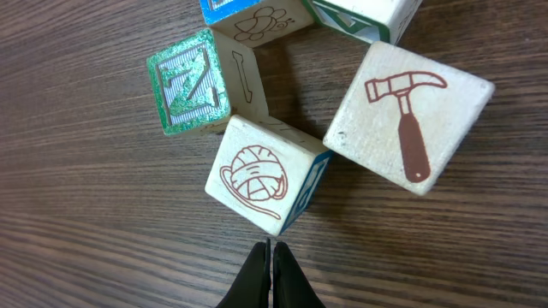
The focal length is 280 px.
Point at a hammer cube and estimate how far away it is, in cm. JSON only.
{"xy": [415, 101], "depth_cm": 6.7}
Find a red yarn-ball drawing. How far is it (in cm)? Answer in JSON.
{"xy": [253, 178], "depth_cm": 8.7}
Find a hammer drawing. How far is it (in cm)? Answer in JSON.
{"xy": [398, 85], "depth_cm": 6.8}
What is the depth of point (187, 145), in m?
0.13
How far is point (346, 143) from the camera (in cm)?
7.4
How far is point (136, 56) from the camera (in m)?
0.14
